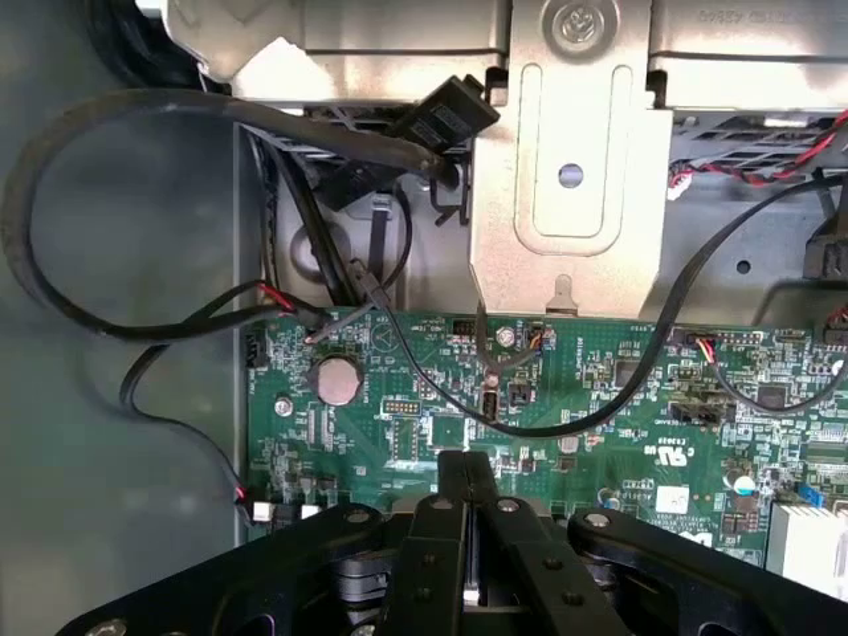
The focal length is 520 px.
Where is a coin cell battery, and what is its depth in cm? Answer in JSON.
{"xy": [337, 379], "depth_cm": 22.2}
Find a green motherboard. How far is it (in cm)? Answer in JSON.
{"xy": [530, 384], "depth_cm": 22.1}
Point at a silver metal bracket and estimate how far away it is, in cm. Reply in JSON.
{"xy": [569, 172], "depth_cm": 12.9}
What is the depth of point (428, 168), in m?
0.136
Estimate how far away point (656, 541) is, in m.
0.096
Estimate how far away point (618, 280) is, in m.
0.133
